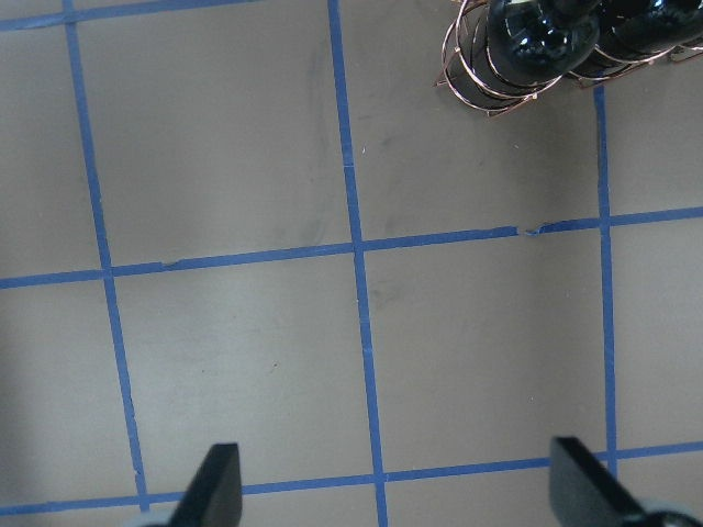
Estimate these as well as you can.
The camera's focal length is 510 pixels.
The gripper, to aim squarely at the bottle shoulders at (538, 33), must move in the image up.
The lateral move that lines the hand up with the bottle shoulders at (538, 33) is 3.9 inches to the right.
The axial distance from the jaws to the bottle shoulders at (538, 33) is 6.2 inches.
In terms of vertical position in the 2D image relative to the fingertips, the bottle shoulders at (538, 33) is further up.
